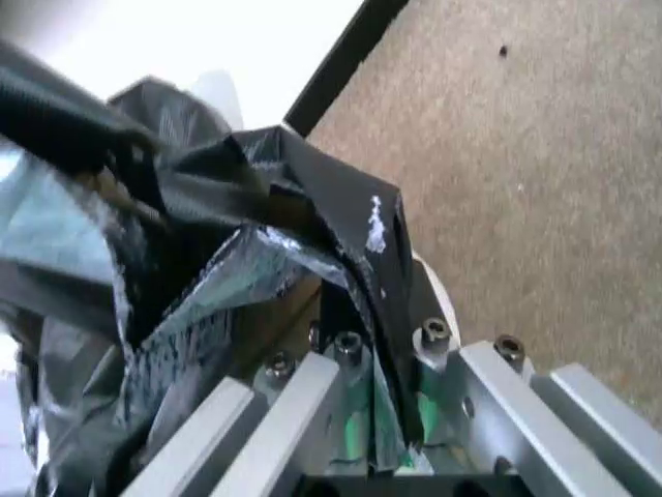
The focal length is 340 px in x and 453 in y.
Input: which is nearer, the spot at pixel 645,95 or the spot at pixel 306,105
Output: the spot at pixel 645,95
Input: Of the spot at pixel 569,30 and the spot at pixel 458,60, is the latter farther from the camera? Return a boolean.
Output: true
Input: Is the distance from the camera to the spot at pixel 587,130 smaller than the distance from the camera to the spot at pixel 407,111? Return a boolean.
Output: true
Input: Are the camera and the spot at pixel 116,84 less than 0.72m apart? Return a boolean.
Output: true
